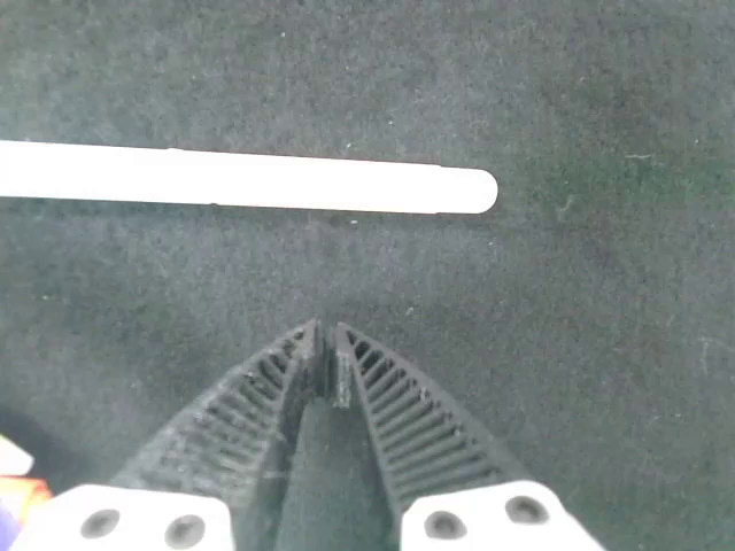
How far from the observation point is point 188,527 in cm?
7.3

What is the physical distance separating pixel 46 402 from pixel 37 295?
0.03 metres

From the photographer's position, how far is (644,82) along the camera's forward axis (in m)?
0.15

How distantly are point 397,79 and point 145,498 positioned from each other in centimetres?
11.3

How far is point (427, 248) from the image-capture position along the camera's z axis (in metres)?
0.14

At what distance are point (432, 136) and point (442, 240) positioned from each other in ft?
0.09

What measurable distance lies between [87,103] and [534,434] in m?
0.14

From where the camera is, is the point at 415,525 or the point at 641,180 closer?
the point at 415,525

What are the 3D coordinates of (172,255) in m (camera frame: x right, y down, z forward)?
(-0.048, -0.003, 0.132)

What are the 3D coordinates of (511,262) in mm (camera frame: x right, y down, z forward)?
(42, -2, 144)

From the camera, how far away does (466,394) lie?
142 mm

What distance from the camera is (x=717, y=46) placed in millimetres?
153

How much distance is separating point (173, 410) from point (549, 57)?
0.455 ft

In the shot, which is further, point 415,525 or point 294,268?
point 294,268

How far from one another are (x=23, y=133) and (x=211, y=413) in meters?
0.09

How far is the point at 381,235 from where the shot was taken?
0.14 m

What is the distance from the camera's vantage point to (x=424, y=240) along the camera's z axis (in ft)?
0.46

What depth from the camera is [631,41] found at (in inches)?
5.94

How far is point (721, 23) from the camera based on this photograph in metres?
0.15

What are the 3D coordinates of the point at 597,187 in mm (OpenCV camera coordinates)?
(67, -23, 148)

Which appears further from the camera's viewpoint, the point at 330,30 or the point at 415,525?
the point at 330,30
